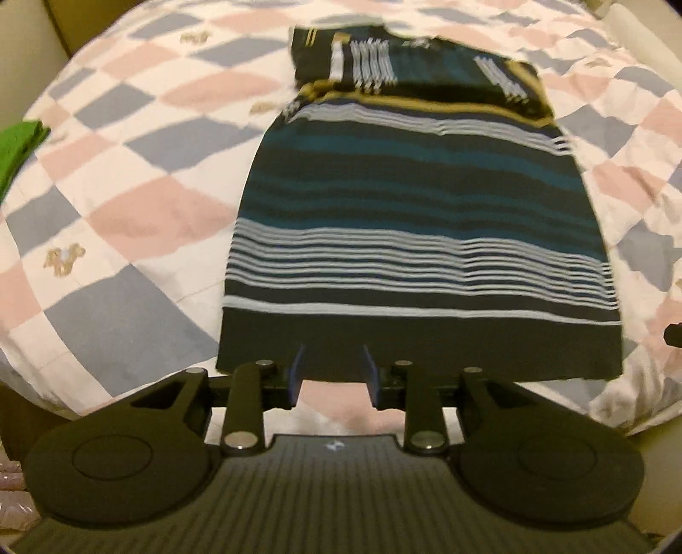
depth of the spot at (156,421) ... 6.0 cm.
lens-to-spot at (322,393) distance ... 24.3 cm.
nearest to cam (the spot at (479,484)|the spot at (265,304)) ... The spot at (479,484).
the spot at (352,241) distance to camera ... 29.8 cm.
spatial distance the spot at (479,484) to the spot at (322,393) ... 21.1 cm.
